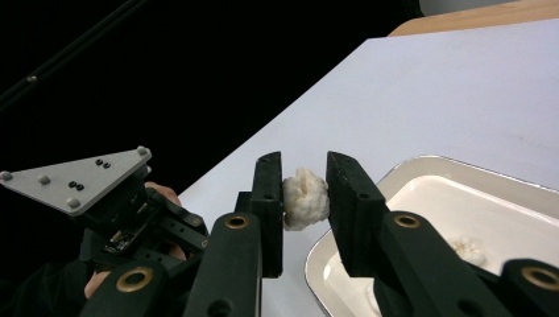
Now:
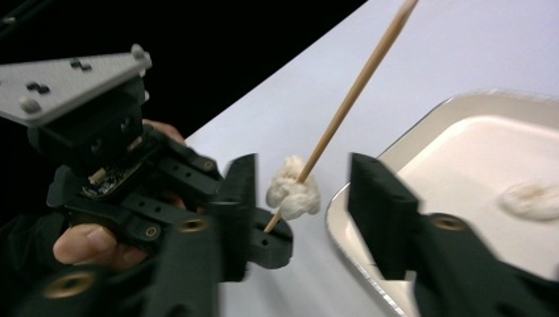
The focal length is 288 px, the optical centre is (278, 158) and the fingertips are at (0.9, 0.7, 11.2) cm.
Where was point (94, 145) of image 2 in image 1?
[113, 218]
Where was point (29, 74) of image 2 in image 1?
[68, 173]
